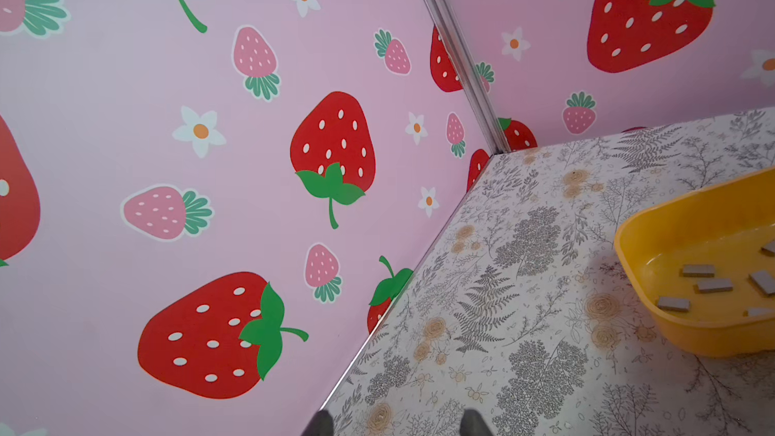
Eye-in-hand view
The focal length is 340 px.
Input: What's the spacing between the jaw tips and the staples located at (767, 282) in centimetres? Leave out the unit.
Output: 44.5
Input: how far forward along the approach axis is the yellow tray located at (720, 334) relative to the finger tips
In centimetres, please. Leave out the unit.
Output: 16.2
Input: Determine the left-right offset of the yellow tray located at (720, 334) from the fingertips. In centimetres, please. Leave out the unit. Count right as positive.
Output: 28.0
